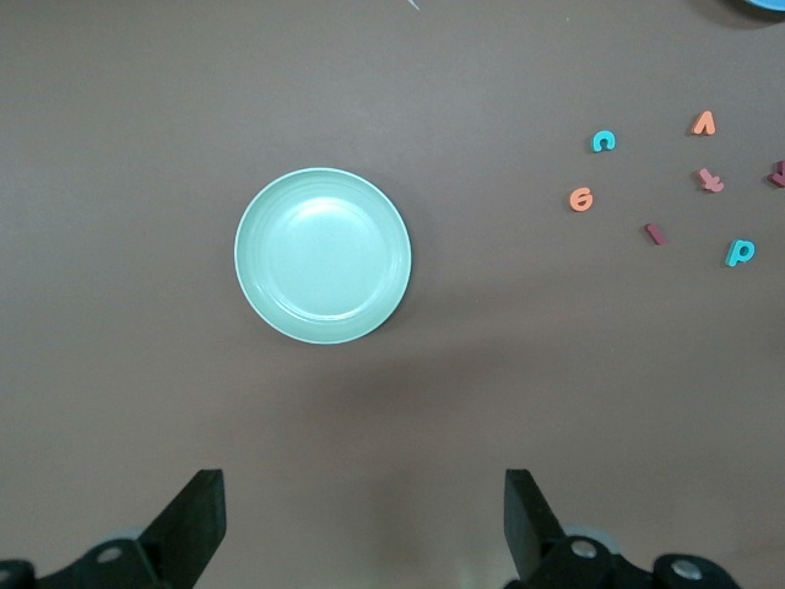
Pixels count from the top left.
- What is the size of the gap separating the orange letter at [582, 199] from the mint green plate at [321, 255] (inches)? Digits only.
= 7.3
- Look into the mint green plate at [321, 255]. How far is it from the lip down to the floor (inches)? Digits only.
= 0.7
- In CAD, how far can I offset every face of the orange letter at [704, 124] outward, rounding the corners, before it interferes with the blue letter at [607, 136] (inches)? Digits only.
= 3.4
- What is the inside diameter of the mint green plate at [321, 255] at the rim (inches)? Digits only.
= 7.3
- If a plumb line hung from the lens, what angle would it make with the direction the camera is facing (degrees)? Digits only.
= 11
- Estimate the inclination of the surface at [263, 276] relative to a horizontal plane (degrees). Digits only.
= 24
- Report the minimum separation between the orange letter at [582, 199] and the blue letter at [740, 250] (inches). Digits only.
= 6.8
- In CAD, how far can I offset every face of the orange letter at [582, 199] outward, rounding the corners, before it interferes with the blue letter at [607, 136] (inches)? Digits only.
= 1.6
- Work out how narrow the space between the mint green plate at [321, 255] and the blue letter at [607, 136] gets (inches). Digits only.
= 8.9
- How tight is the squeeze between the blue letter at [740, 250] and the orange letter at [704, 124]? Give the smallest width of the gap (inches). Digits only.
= 4.9
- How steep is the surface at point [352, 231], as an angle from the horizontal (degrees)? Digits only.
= 1
